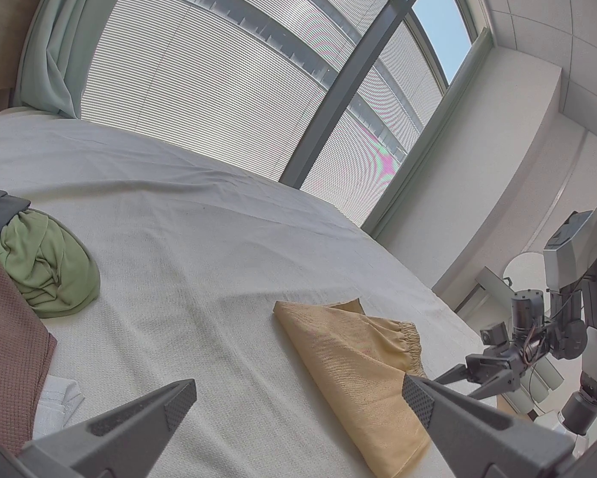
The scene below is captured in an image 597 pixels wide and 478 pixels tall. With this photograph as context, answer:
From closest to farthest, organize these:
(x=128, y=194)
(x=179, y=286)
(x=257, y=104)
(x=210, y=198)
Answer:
(x=179, y=286) < (x=128, y=194) < (x=210, y=198) < (x=257, y=104)

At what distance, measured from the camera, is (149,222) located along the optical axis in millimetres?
321

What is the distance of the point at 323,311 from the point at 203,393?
0.636ft

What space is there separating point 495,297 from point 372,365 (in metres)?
2.45

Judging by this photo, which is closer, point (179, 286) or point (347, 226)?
point (179, 286)

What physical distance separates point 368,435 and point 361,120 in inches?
68.62

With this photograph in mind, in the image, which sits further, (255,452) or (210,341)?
(210,341)

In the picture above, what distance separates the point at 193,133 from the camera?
3.418 feet

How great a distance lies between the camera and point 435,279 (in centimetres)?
175.1

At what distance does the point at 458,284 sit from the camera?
2056mm

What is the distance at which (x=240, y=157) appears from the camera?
1.28m

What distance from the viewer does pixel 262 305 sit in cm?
29.9

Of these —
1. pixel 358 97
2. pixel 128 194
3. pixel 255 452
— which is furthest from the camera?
pixel 358 97

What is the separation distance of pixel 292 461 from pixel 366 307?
0.36m

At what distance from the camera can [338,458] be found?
14.9 cm

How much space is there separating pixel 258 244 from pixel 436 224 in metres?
1.89

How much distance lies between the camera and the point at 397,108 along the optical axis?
1.58 metres

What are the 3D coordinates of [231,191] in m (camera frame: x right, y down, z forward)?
(-0.209, -0.150, 0.679)

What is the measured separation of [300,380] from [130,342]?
18.4 centimetres

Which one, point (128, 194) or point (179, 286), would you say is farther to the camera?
point (128, 194)

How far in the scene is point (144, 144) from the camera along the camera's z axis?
707mm

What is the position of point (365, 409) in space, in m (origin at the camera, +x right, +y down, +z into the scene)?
(0.068, 0.164, 0.172)

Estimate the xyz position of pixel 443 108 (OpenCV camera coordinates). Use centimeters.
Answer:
(130.4, -123.3, 168.3)
